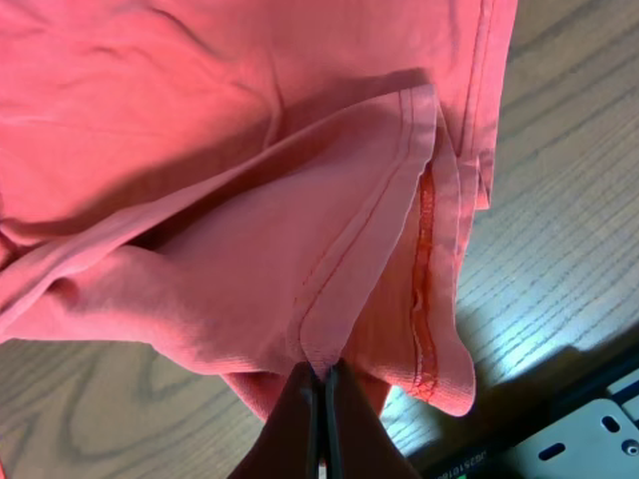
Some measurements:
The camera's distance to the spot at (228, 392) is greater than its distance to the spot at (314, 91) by 5.6cm.
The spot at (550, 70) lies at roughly 23.3cm from the camera.
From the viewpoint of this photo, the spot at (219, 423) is 31.7cm away.
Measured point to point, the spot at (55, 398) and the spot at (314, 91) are 31.0cm apart.
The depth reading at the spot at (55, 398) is 34.2cm.
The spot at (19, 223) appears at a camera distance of 31.3cm.
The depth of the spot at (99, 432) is 34.0cm.
